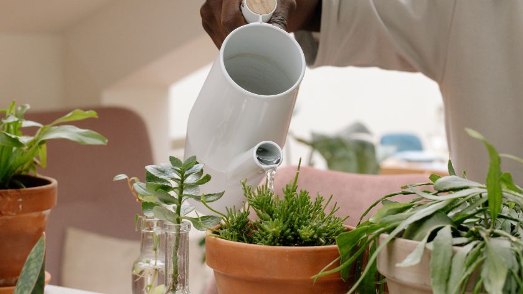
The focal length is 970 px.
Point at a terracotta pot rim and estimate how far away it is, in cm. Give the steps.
Position in the image: (270, 246)
Opposite edges: (205, 236), (336, 246)
Apparent size = √((336 − 205)² + (246 − 236)²) = 131 px
Real size ≈ 14.8 cm
Depth = focal length × real size / apparent size = 970 × 14.8 / 131 = 109.6 cm
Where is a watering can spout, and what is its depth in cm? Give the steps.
Position in the image: (255, 161)
Opposite edges: (226, 175), (281, 149)
Apparent size = √((281 − 226)² + (175 − 149)²) = 61 px
Real size ≈ 7.6 cm
Depth = focal length × real size / apparent size = 970 × 7.6 / 61 = 120.9 cm
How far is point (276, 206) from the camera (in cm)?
111.2
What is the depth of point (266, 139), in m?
1.25
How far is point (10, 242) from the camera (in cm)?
138.9
